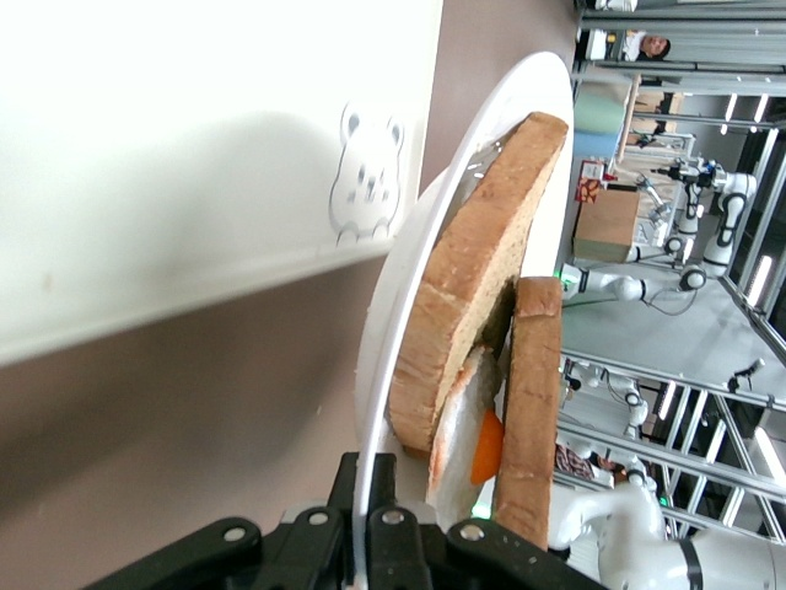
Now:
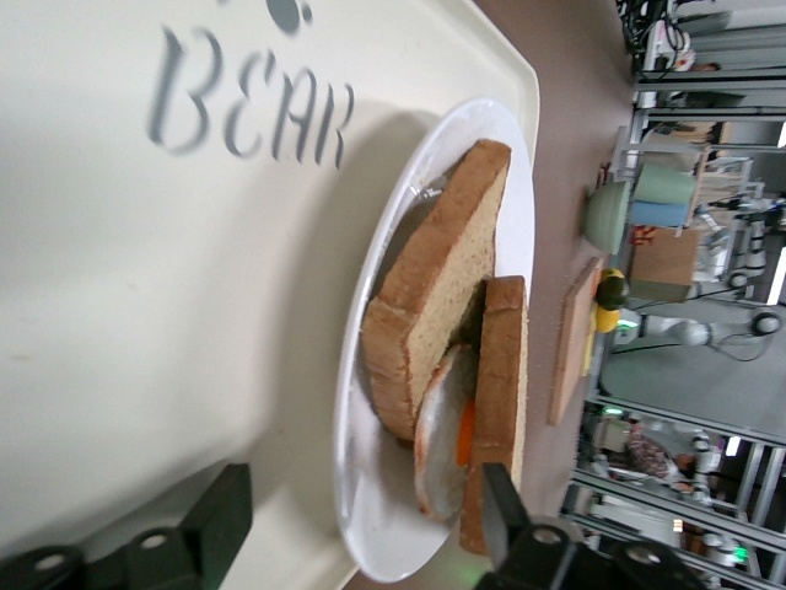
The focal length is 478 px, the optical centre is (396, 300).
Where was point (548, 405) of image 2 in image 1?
hidden
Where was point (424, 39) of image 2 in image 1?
out of view
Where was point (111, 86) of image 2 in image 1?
out of view
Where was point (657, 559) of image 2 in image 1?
on the gripper
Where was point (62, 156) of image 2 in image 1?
out of view
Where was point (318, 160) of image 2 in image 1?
out of view
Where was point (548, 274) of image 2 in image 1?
hidden
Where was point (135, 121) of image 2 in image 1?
out of view
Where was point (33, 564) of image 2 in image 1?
on the gripper
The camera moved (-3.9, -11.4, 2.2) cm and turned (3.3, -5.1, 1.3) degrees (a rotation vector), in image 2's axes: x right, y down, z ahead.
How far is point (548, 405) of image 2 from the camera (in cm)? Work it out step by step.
In image 1: hidden, so can't triangulate
Depth: about 74.2 cm
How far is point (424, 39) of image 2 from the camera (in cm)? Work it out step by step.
In image 1: out of view, so can't triangulate
Depth: about 21.8 cm
